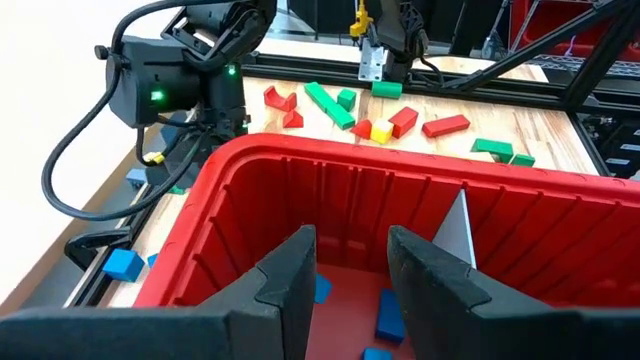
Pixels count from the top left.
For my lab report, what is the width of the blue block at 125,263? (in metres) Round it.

Probably around 0.04m.

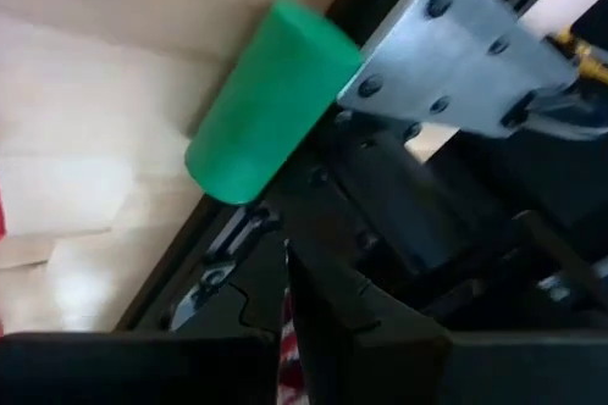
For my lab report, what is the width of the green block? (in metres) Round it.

Probably around 0.03m.

